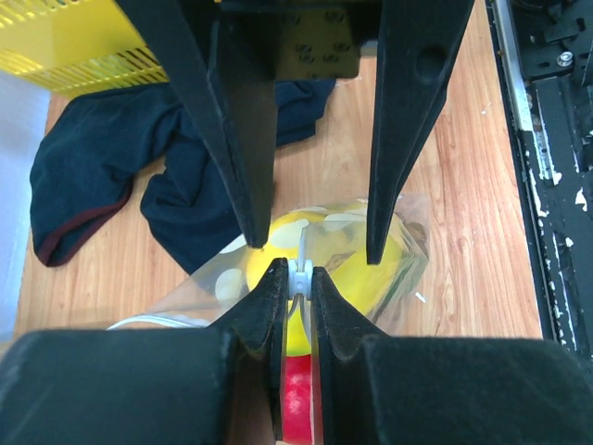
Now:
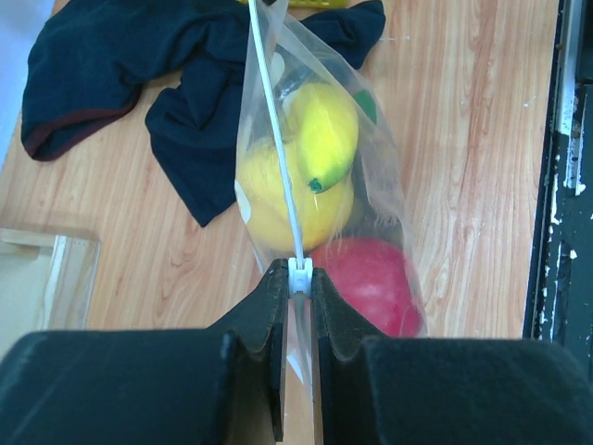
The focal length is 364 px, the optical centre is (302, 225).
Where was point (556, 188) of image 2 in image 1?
[534, 182]
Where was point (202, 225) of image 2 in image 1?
[210, 295]
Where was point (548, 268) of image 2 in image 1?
[548, 261]
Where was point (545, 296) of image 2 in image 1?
[553, 289]
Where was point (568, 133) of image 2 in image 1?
[530, 128]
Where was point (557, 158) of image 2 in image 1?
[526, 153]
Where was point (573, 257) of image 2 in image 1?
[569, 244]
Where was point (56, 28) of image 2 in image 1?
[50, 146]
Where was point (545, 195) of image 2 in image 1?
[527, 190]
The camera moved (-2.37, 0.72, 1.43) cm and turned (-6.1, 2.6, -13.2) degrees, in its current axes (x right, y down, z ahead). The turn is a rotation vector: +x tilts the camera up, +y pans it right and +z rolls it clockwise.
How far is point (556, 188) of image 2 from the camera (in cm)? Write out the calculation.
Match in image 1: (534, 182)
Lens distortion: small
With the camera's turn undone = (534, 182) rotated by (6.1, -2.6, 13.2) degrees = (522, 196)
Shift in x = 522 - 556 = -34 px
Pixels from centre = 522 - 302 = 220 px
Depth = (focal length * move right - pixels from centre * move ahead) / shift = (364 * (-2.37) - 220 * 1.43) / (-34) = (-862.68 - 314.6) / (-34) = -1177.28 / (-34) = 34.6 cm
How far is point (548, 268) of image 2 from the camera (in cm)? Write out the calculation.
Match in image 1: (548, 261)
Lens distortion: small
With the camera's turn undone = (548, 261) rotated by (6.1, -2.6, 13.2) degrees = (512, 273)
Shift in x = 512 - 548 = -36 px
Pixels from centre = 512 - 302 = 210 px
Depth = (focal length * move right - pixels from centre * move ahead) / shift = (364 * (-2.37) - 210 * 1.43) / (-36) = (-862.68 - 300.3) / (-36) = -1162.98 / (-36) = 32.3 cm
